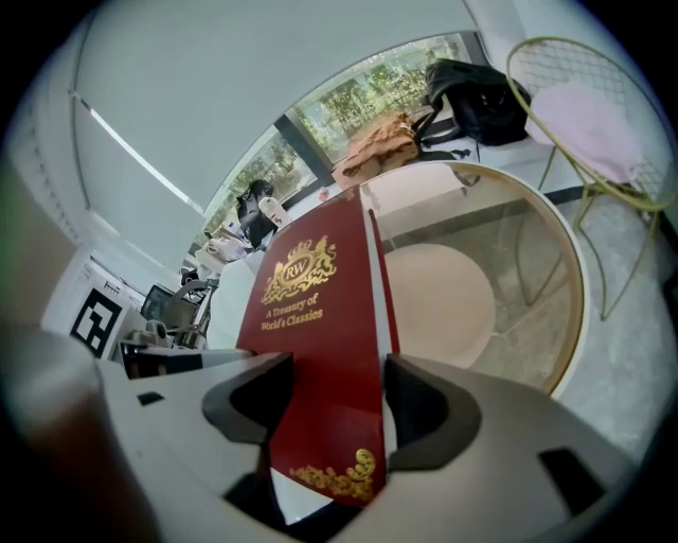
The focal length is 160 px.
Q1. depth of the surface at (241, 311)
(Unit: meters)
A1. 0.745

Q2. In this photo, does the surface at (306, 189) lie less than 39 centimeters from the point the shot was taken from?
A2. No

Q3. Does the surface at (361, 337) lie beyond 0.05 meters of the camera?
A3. Yes

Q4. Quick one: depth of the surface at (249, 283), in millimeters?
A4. 566

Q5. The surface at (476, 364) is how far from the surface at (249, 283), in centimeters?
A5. 73.8

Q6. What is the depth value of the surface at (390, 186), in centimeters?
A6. 42.6

